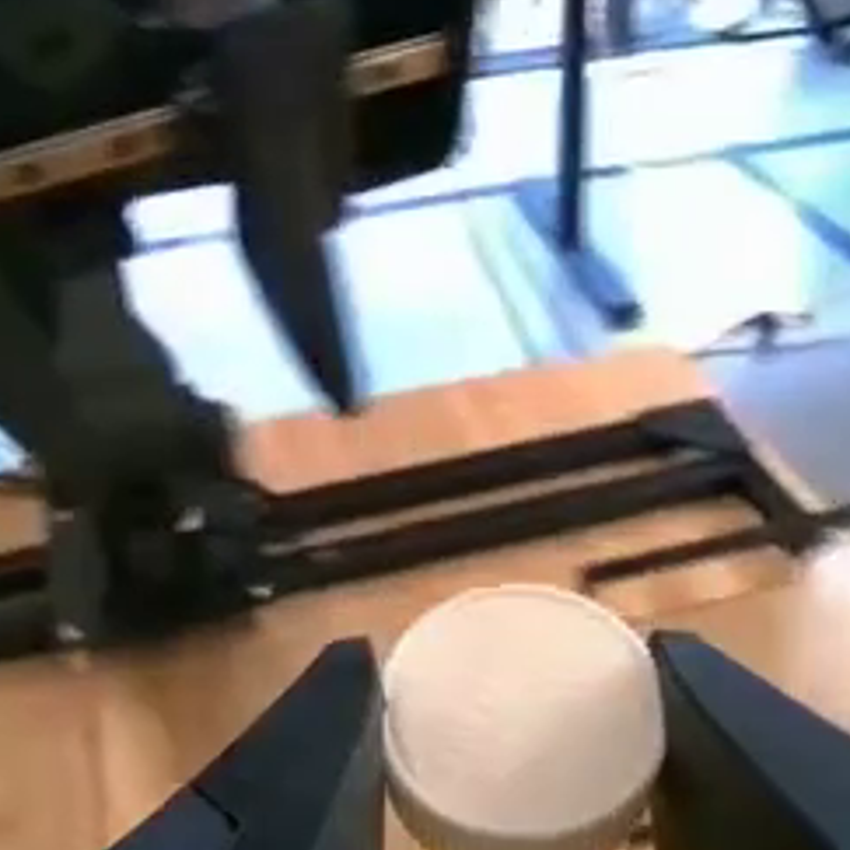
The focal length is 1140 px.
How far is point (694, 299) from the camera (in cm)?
258.1
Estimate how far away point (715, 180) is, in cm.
304.9
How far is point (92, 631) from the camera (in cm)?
62.5
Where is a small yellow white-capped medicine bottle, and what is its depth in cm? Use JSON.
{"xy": [522, 739], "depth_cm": 9.1}
